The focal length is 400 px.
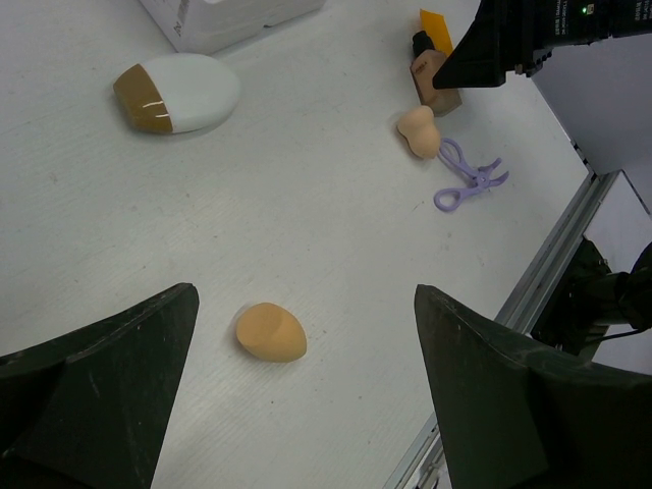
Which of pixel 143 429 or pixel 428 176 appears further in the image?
pixel 428 176

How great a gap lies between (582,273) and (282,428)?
45.7 centimetres

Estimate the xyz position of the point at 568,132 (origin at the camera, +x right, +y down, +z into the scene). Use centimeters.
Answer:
(42.0, -19.4, 66.4)

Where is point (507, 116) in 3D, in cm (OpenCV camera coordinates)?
(26.0, -18.1, 54.6)

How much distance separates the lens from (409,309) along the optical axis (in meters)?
0.392

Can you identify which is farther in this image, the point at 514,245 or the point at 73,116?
the point at 514,245

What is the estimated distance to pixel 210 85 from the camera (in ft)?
1.049

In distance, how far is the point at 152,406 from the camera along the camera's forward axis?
0.366ft

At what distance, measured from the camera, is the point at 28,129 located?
0.884 ft

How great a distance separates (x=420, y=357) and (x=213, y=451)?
205 millimetres

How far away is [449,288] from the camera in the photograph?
424mm

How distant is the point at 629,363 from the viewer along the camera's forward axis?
557 millimetres

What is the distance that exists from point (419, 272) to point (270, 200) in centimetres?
17.0

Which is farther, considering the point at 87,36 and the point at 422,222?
the point at 422,222

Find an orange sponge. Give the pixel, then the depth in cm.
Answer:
(271,332), 28.3 cm

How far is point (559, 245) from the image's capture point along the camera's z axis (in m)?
0.538

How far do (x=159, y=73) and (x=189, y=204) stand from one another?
0.099 m

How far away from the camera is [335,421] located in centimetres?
33.0
